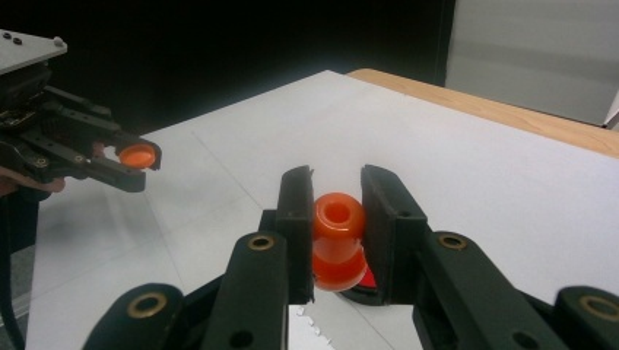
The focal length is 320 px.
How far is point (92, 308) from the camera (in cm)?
24.4
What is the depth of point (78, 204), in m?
0.357
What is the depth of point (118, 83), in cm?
55.6
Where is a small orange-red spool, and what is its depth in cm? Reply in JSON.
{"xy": [337, 258], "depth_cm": 9.6}
